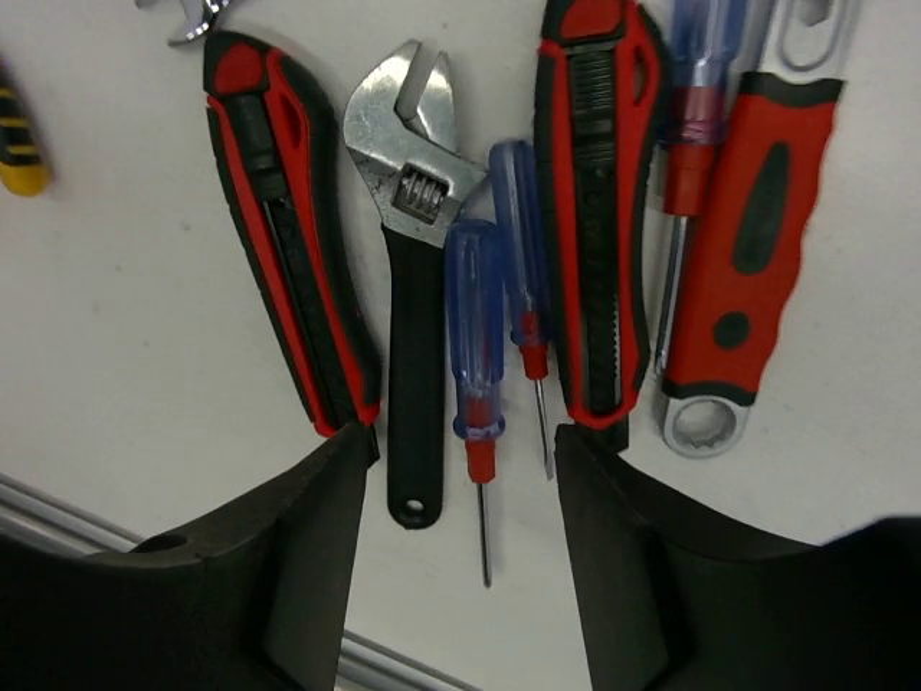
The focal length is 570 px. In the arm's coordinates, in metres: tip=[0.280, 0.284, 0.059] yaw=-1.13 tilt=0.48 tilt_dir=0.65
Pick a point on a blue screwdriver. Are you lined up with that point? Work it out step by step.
Blue screwdriver: pixel (475, 346)
Spot straight below the gripper: (479, 350)
Error right in the image ≈ -0.001 m
Error up in the image ≈ 0.002 m
Image right, in the arm's axes = (cos(yaw), sin(yaw)) = (cos(-1.13), sin(-1.13)) = (0.427, -0.904)
Image up, in the arm's axes = (-sin(yaw), cos(yaw)) = (0.904, 0.427)
Move = error right × image right + error up × image up = -0.001 × (0.427, -0.904) + 0.002 × (0.904, 0.427) = (0.001, 0.002) m
New position = tip + move = (0.280, 0.284) + (0.001, 0.002) = (0.281, 0.286) m
Length of the move = √(0.001² + 0.002²) = 0.002 m
Lined up (within 0.02 m)? 0.002 < 0.02, so yes
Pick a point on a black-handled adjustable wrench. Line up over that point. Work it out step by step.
Black-handled adjustable wrench: pixel (415, 359)
Spot straight below the gripper: (479, 350)
Error right in the image ≈ -0.024 m
Error up in the image ≈ -0.005 m
Image right, in the arm's axes = (cos(yaw), sin(yaw)) = (cos(-1.13), sin(-1.13)) = (0.427, -0.904)
Image up, in the arm's axes = (-sin(yaw), cos(yaw)) = (0.904, 0.427)
Move = error right × image right + error up × image up = -0.024 × (0.427, -0.904) + (-0.005) × (0.904, 0.427) = (-0.015, 0.020) m
New position = tip + move = (0.280, 0.284) + (-0.015, 0.020) = (0.265, 0.304) m
Length of the move = √((-0.015)² + 0.020²) = 0.025 m
Lined up to begin with (within 0.02 m)? 0.025 ≥ 0.02, so no
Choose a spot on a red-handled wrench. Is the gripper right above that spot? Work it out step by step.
Red-handled wrench: pixel (740, 245)
Spot straight below the gripper: (479, 350)
Error right in the image ≈ 0.084 m
Error up in the image ≈ 0.041 m
Image right, in the arm's axes = (cos(yaw), sin(yaw)) = (cos(-1.13), sin(-1.13)) = (0.427, -0.904)
Image up, in the arm's axes = (-sin(yaw), cos(yaw)) = (0.904, 0.427)
Move = error right × image right + error up × image up = 0.084 × (0.427, -0.904) + 0.041 × (0.904, 0.427) = (0.073, -0.058) m
New position = tip + move = (0.280, 0.284) + (0.073, -0.058) = (0.353, 0.226) m
Length of the move = √(0.073² + (-0.058)²) = 0.093 m
Lined up (within 0.02 m)? 0.093 ≥ 0.02, so no
